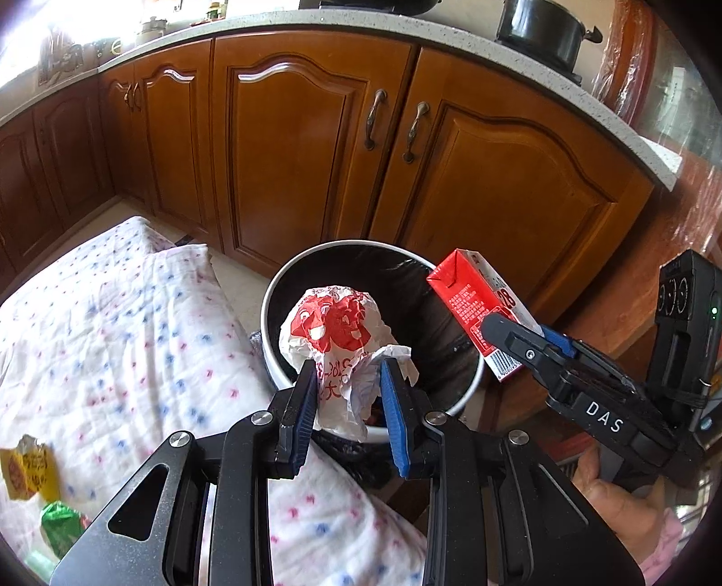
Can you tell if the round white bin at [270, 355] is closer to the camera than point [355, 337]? nope
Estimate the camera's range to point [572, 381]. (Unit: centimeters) approximately 8.3 cm
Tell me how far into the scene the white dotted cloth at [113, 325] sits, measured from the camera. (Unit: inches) approximately 7.7 in
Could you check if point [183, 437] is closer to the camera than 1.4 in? nope
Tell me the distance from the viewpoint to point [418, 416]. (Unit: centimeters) approximately 7.8 cm
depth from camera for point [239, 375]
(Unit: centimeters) approximately 19.6 cm
